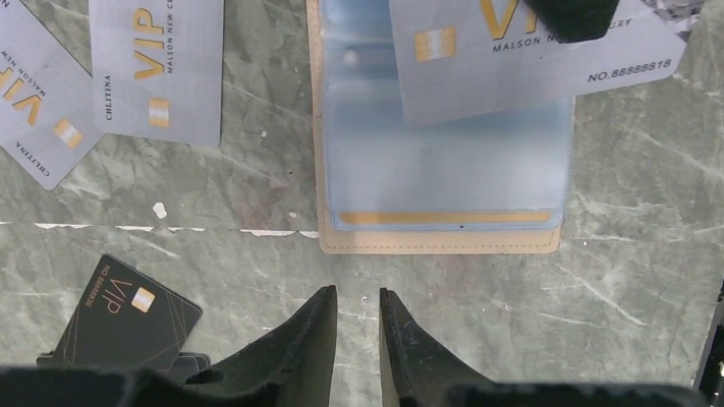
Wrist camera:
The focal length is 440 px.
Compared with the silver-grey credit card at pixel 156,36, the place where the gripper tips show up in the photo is lower.
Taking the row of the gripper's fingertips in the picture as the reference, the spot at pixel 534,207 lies above it.
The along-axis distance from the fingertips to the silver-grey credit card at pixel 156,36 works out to 9 centimetres.
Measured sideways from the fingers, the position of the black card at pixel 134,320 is 11 centimetres left.
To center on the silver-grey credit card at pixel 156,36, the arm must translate left.
